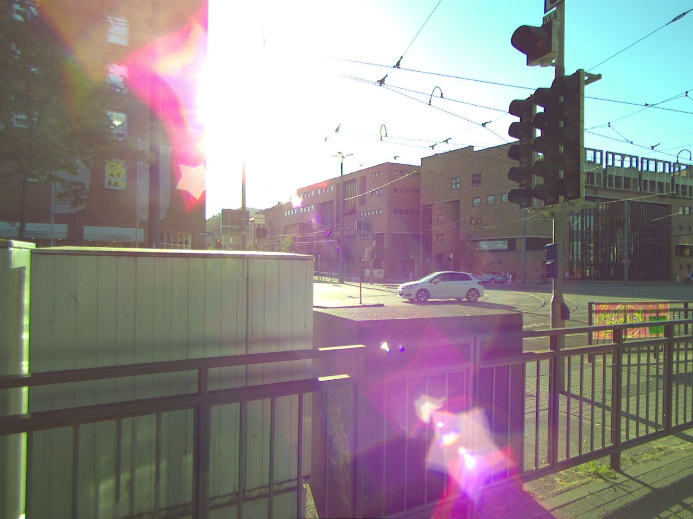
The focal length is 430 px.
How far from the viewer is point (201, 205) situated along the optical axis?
2757 centimetres

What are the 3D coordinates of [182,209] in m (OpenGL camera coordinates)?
(-10.35, 3.04, -27.04)

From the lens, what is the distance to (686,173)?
76577 mm

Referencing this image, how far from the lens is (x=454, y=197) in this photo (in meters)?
72.6

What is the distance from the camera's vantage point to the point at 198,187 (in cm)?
2753

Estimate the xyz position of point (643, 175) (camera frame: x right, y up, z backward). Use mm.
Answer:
(50027, 13574, -71906)

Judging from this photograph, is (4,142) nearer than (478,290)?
Yes

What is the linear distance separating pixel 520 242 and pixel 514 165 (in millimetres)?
54622

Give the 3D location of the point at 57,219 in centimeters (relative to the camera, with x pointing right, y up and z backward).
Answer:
(-1608, 217, -2376)

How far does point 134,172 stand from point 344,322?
15535 millimetres

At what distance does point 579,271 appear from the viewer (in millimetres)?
65026

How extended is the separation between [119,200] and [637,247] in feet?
235

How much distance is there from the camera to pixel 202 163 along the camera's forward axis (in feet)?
90.6

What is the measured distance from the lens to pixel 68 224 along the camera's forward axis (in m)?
24.0

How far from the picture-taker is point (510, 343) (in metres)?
8.92

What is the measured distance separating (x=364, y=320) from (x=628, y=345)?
632 cm

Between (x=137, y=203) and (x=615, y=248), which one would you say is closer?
(x=137, y=203)

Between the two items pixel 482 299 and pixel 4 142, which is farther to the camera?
pixel 482 299

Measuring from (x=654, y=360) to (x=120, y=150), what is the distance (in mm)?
14077

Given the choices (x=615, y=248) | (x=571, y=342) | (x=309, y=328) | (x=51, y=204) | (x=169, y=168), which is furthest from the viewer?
(x=615, y=248)

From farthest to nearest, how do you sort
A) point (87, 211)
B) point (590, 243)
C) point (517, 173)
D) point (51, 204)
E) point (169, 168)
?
point (590, 243), point (169, 168), point (87, 211), point (51, 204), point (517, 173)

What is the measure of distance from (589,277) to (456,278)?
52.4 meters

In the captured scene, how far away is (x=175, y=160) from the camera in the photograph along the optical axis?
26.9 m
